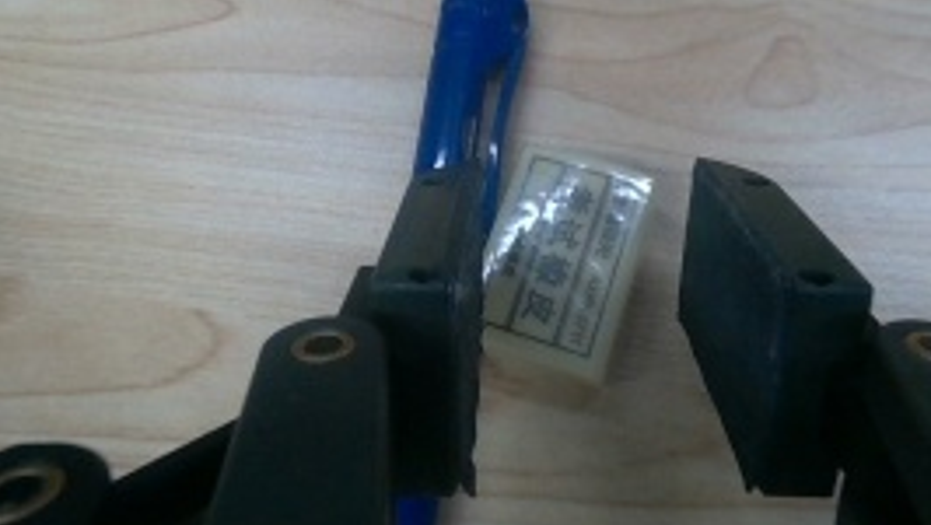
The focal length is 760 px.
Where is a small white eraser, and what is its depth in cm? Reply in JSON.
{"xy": [565, 239], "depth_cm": 11.2}
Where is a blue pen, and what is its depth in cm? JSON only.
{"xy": [481, 12], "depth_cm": 13.0}
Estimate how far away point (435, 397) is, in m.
0.08
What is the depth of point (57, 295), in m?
0.13
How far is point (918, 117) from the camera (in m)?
0.12
